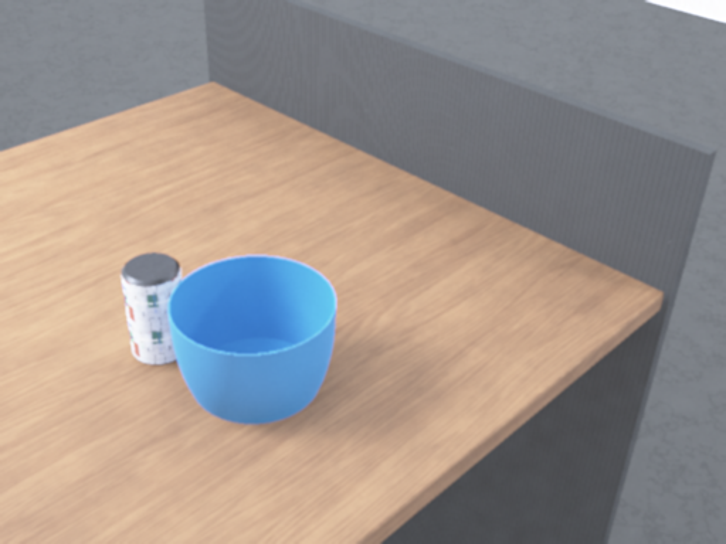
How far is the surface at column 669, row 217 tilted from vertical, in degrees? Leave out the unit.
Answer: 0
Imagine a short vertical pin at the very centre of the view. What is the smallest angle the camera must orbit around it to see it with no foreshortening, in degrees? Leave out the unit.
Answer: 34
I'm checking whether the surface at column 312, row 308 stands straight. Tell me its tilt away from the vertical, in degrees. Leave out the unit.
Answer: 6
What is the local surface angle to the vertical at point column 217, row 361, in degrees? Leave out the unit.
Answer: 1
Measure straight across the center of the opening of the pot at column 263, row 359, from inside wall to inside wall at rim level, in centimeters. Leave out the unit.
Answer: 18.1
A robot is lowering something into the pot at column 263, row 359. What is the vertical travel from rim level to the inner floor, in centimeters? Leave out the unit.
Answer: 11.0
